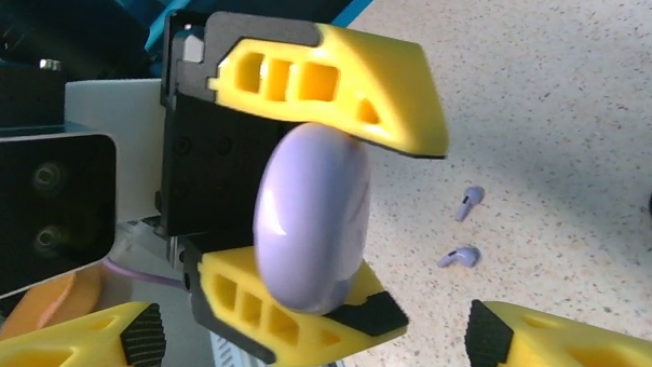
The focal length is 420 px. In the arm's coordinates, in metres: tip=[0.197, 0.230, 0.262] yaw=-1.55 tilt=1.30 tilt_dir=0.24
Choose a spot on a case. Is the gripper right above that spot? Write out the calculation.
Case: at (312, 216)
Going straight down, the gripper lands at: (314, 323)
Gap right in the picture ≈ 0.012 m
Gap up in the picture ≈ 0.015 m
Picture right, in the arm's axes = (cos(yaw), sin(yaw)) = (cos(-1.55), sin(-1.55)) = (0.021, -1.000)
Picture up, in the arm's axes = (-sin(yaw), cos(yaw)) = (1.000, 0.021)
Move = gap right · picture right + gap up · picture up = 0.012 · (0.021, -1.000) + 0.015 · (1.000, 0.021) = (0.015, -0.012) m
Target = tip + move = (0.197, 0.230) + (0.015, -0.012) = (0.212, 0.218) m
Distance to move = √(0.015² + (-0.012)²) = 0.019 m
Lined up (within 0.02 m)? 0.019 < 0.02, so yes
